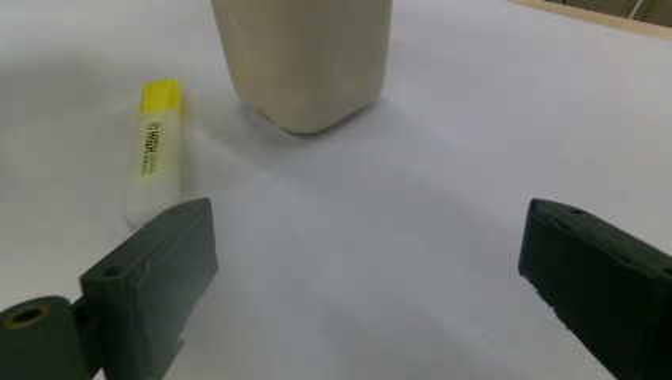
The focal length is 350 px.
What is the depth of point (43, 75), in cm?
26.6
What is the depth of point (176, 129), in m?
0.198
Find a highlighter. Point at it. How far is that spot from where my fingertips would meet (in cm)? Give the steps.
Where the fingertips would meet: at (362, 215), depth ≈ 11.2 cm
Highlighter: at (152, 193), depth ≈ 15.8 cm
Ahead = object depth - fingertip depth = 15.8 - 11.2 = 4.6 cm
Right of the fingertips ≈ -9.3 cm
Down from the fingertips ≈ -0.7 cm
Total distance = sqrt(ahead^2 + right^2 + down^2) = sqrt(4.6^2 + (-9.3)^2 + (-0.7)^2) = 10.4 cm
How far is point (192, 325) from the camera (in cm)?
13.0
